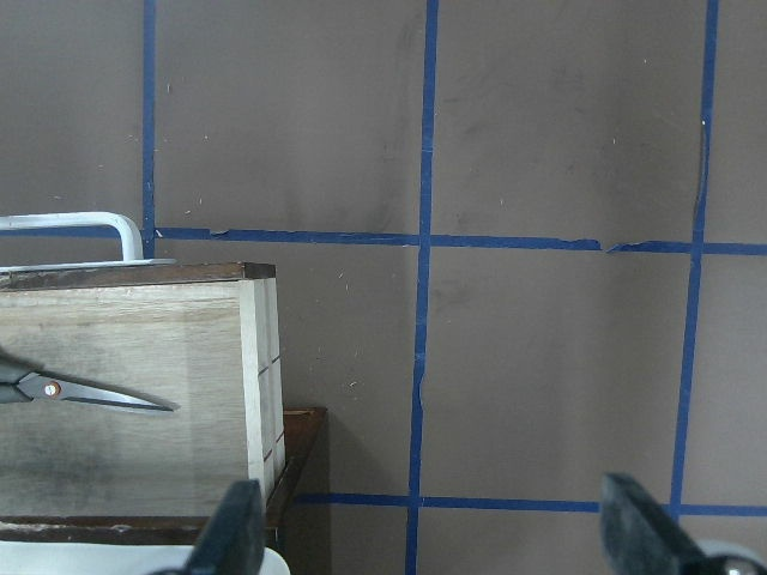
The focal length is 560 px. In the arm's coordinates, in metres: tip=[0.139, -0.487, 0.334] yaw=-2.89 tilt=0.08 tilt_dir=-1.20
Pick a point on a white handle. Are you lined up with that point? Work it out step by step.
White handle: at (124, 224)
Going straight down, the gripper lands at: (407, 344)
Offset right in the picture ≈ -0.248 m
Offset up in the picture ≈ 0.113 m
Picture right, in the arm's axes = (cos(yaw), sin(yaw)) = (cos(-2.89), sin(-2.89)) = (-0.969, -0.249)
Picture up, in the arm's axes = (-sin(yaw), cos(yaw)) = (0.249, -0.969)
Move = offset right * picture right + offset up * picture up = -0.248 * (-0.969, -0.249) + 0.113 * (0.249, -0.969) = (0.268, -0.048) m
New position = tip + move = (0.139, -0.487) + (0.268, -0.048) = (0.407, -0.535) m
Length of the move = sqrt(0.268^2 + (-0.048)^2) = 0.272 m
Lined up (within 0.02 m)? 0.272 >= 0.02, so no
